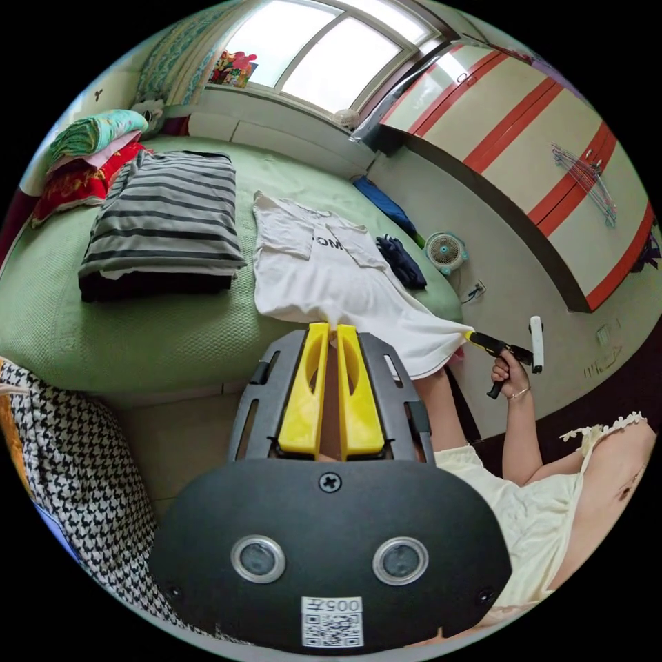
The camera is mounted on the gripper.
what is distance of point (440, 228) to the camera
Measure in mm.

1368

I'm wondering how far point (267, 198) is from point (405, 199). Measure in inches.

62.0

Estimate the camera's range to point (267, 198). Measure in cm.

57.9

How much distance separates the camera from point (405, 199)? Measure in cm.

153.4

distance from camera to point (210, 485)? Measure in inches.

1.7

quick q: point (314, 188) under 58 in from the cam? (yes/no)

Yes.

